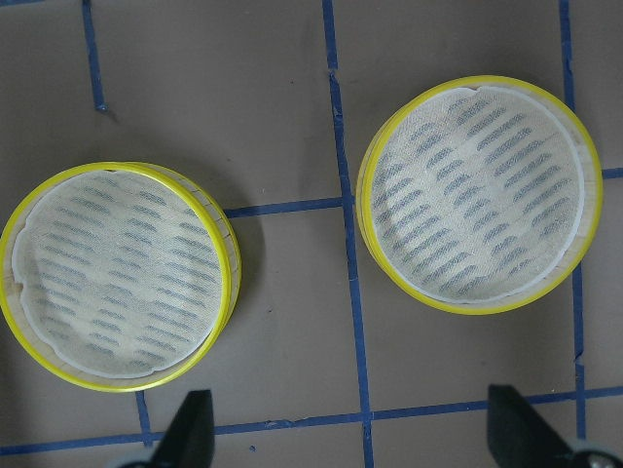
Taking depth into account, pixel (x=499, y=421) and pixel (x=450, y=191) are 0.344 m apart.
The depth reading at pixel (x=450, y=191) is 0.456 m.
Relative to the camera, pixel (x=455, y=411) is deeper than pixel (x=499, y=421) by 0.372 m.
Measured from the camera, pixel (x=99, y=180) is 0.443 m away.
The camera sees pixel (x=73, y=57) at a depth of 0.461 m.
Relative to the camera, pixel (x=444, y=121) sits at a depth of 0.444 m.
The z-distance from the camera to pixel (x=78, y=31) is 0.458 m.
